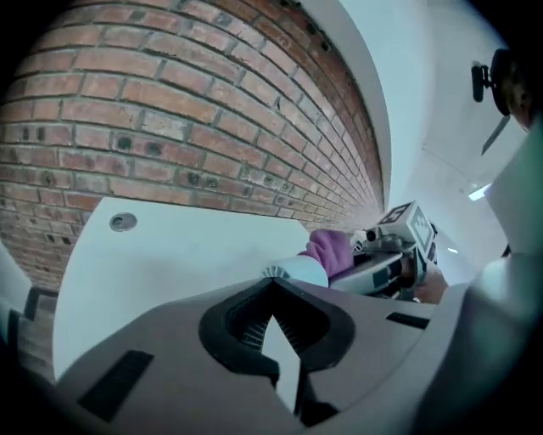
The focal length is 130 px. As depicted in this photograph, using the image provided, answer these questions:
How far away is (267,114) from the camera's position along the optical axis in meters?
0.308

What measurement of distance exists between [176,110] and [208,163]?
155 millimetres

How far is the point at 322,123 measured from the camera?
1.348ft

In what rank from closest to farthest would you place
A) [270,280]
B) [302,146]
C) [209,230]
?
[270,280] < [209,230] < [302,146]

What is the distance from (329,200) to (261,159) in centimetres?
60.0

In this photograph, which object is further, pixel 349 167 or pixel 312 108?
pixel 349 167

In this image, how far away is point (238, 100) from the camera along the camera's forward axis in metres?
0.253

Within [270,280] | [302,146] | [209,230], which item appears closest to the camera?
[270,280]

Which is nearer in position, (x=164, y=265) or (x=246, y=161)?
(x=164, y=265)

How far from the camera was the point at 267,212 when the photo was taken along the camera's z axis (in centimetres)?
56.6

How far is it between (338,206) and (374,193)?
907mm

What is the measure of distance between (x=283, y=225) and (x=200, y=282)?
43.1 cm

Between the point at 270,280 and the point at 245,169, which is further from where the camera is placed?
the point at 245,169

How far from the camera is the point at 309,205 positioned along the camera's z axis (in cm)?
70.7

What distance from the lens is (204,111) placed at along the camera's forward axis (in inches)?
9.17

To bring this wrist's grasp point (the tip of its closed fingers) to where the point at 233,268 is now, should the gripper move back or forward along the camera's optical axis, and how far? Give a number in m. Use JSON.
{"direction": "forward", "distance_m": 0.181}

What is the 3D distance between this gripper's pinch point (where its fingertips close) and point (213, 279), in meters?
0.202

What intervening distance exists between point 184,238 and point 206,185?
0.542ft

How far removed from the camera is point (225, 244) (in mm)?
334

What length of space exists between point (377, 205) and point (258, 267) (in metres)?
2.584

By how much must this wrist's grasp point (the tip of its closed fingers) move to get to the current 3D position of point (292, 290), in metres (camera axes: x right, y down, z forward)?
(0.007, -0.003, -0.029)

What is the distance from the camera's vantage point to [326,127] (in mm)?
431

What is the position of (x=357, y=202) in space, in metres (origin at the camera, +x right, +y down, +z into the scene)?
(0.902, -0.143, 1.173)

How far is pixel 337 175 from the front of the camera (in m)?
0.673

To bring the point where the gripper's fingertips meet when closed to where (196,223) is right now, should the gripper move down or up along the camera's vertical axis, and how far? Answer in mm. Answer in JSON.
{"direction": "up", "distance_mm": 33}

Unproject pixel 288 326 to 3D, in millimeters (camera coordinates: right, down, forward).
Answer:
(14, 85, 81)

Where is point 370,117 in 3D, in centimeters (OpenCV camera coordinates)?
(52.6, -51.9, 47.1)
